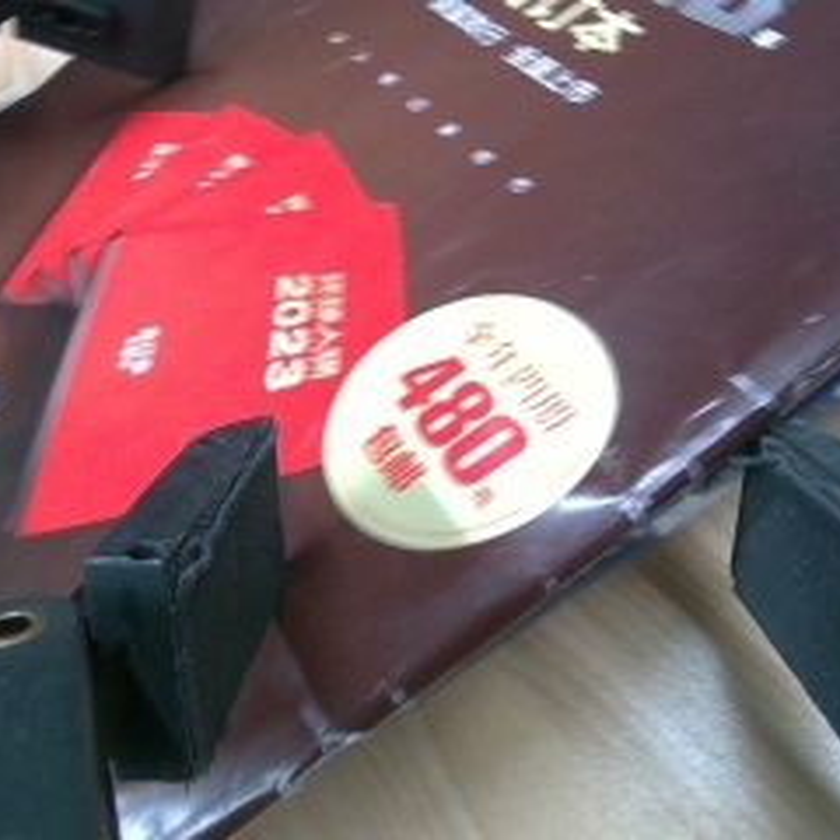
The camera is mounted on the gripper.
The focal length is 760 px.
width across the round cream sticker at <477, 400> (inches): 1.8
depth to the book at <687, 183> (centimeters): 12.5
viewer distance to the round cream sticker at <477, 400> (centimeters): 11.5
